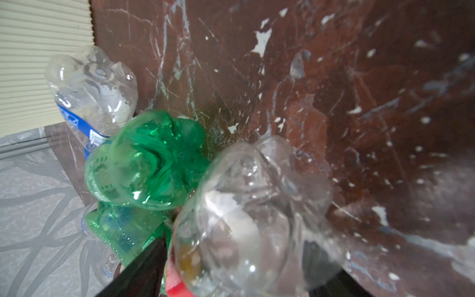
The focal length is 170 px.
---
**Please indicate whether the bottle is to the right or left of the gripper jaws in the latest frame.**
left

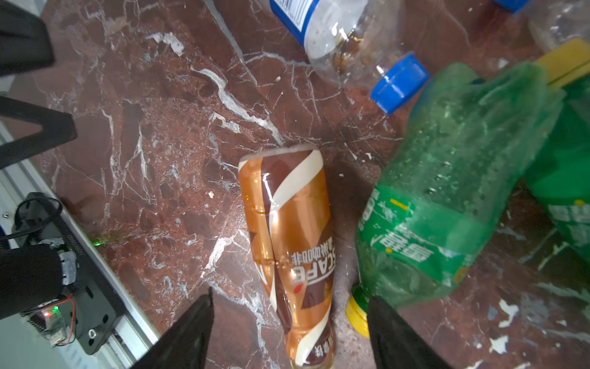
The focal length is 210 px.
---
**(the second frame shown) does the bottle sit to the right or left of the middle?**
right

